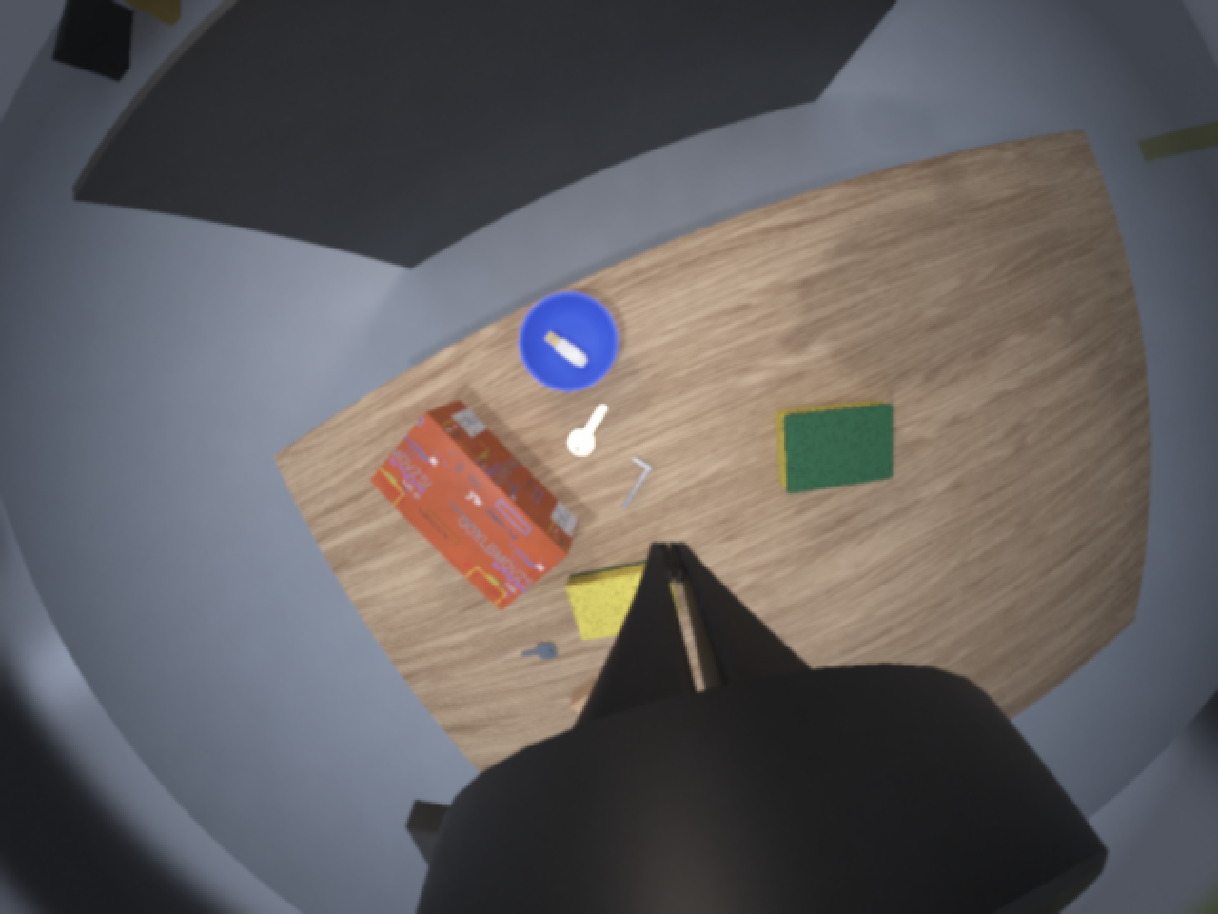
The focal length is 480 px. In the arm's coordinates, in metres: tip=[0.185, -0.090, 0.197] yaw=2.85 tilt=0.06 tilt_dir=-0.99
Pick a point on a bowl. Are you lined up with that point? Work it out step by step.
Bowl: pixel (577, 330)
Going straight down, the gripper lands at: (647, 416)
Error right in the image ≈ -0.059 m
Error up in the image ≈ 0.073 m
Image right, in the arm's axes = (cos(yaw), sin(yaw)) = (cos(2.85), sin(2.85)) = (-0.958, 0.287)
Image up, in the arm's axes = (-sin(yaw), cos(yaw)) = (-0.287, -0.958)
Move = error right × image right + error up × image up = -0.059 × (-0.958, 0.287) + 0.073 × (-0.287, -0.958) = (0.036, -0.087) m
Goal = tip + move = (0.185, -0.090) + (0.036, -0.087) = (0.221, -0.177) m
Distance to move = √(0.036² + (-0.087)²) = 0.094 m
Lined up (within 0.02 m)? 0.094 ≥ 0.02, so no
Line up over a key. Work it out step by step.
Key: pixel (585, 435)
Going straight down, the gripper lands at: (647, 416)
Error right in the image ≈ -0.054 m
Error up in the image ≈ -0.016 m
Image right, in the arm's axes = (cos(yaw), sin(yaw)) = (cos(2.85), sin(2.85)) = (-0.958, 0.287)
Image up, in the arm's axes = (-sin(yaw), cos(yaw)) = (-0.287, -0.958)
Move = error right × image right + error up × image up = -0.054 × (-0.958, 0.287) + (-0.016) × (-0.287, -0.958) = (0.056, 0.000) m
Goal = tip + move = (0.185, -0.090) + (0.056, 0.000) = (0.241, -0.090) m
Distance to move = √(0.056² + 0.000²) = 0.056 m
Lined up before the move (within 0.02 m)? 0.056 ≥ 0.02, so no
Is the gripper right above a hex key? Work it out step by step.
Hex key: pixel (638, 482)
Going straight down, the gripper lands at: (647, 416)
Error right in the image ≈ -0.007 m
Error up in the image ≈ -0.057 m
Image right, in the arm's axes = (cos(yaw), sin(yaw)) = (cos(2.85), sin(2.85)) = (-0.958, 0.287)
Image up, in the arm's axes = (-sin(yaw), cos(yaw)) = (-0.287, -0.958)
Move = error right × image right + error up × image up = -0.007 × (-0.958, 0.287) + (-0.057) × (-0.287, -0.958) = (0.023, 0.053) m
Goal = tip + move = (0.185, -0.090) + (0.023, 0.053) = (0.208, -0.037) m
Distance to move = √(0.023² + 0.053²) = 0.058 m
Lined up (within 0.02 m)? 0.058 ≥ 0.02, so no
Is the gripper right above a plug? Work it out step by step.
Plug: pixel (568, 349)
Going straight down, the gripper lands at: (647, 416)
Error right in the image ≈ -0.066 m
Error up in the image ≈ 0.056 m
Image right, in the arm's axes = (cos(yaw), sin(yaw)) = (cos(2.85), sin(2.85)) = (-0.958, 0.287)
Image up, in the arm's axes = (-sin(yaw), cos(yaw)) = (-0.287, -0.958)
Move = error right × image right + error up × image up = -0.066 × (-0.958, 0.287) + 0.056 × (-0.287, -0.958) = (0.047, -0.073) m
Goal = tip + move = (0.185, -0.090) + (0.047, -0.073) = (0.232, -0.163) m
Distance to move = √(0.047² + (-0.073)²) = 0.087 m
Lined up (within 0.02 m)? 0.087 ≥ 0.02, so no
